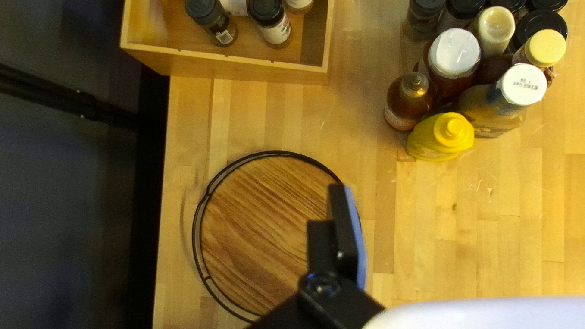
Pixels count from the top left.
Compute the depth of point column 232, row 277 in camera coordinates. roughly 65.0 cm
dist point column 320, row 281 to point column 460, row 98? roughly 50.3 cm
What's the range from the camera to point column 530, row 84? roughly 44.0 cm
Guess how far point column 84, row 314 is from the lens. roughly 75.5 cm
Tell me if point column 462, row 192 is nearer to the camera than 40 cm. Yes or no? no
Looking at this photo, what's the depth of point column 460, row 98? roughly 55.5 cm
